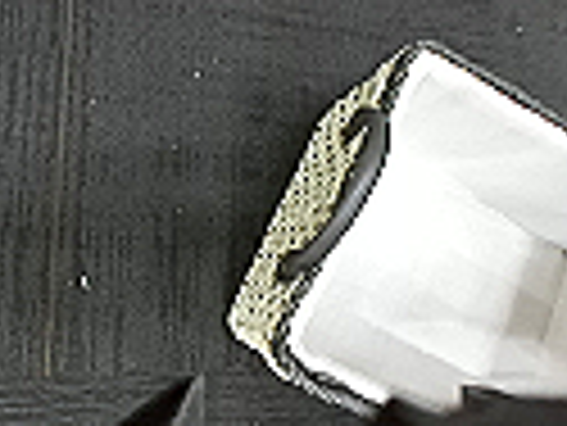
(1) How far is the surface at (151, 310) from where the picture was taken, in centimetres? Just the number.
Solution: 41.1
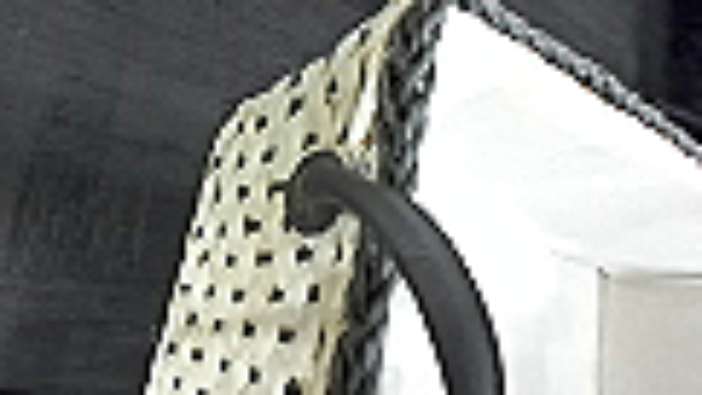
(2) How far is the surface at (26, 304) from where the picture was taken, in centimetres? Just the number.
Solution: 67.8
